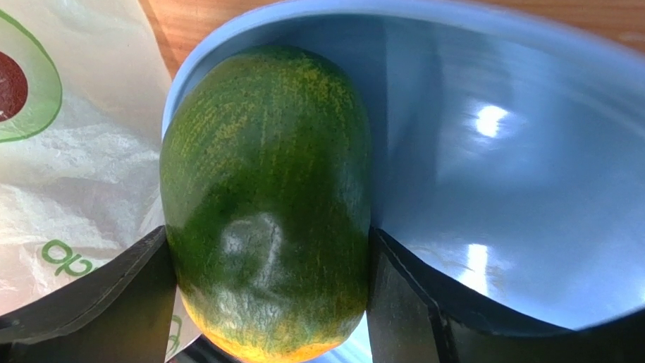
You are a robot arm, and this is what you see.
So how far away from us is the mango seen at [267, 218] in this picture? 10.9 cm
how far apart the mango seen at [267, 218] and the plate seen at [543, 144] 6.3 cm
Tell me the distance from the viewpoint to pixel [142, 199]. 16.4 cm
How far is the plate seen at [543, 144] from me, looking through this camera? 10.3 cm
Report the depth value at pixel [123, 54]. 15.4 cm
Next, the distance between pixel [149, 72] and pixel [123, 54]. 1.2 cm
